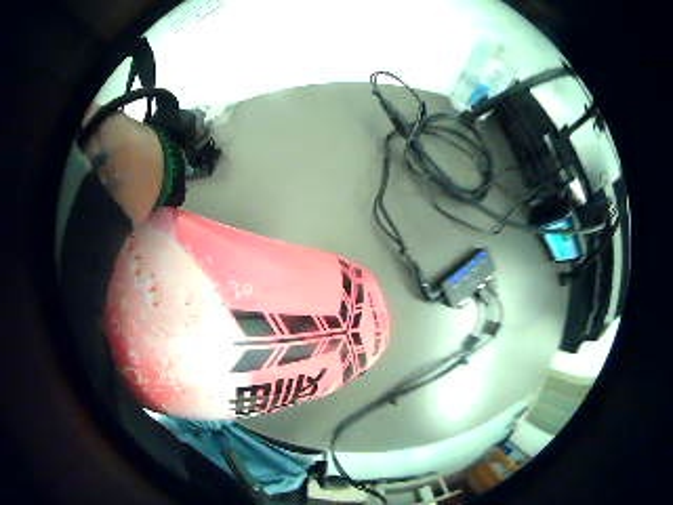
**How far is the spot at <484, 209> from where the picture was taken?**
179 mm

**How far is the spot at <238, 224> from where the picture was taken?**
202 mm

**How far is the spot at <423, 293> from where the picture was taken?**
163 mm

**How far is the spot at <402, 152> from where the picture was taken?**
199 mm

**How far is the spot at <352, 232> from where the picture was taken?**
189 mm

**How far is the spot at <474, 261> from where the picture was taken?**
157 mm

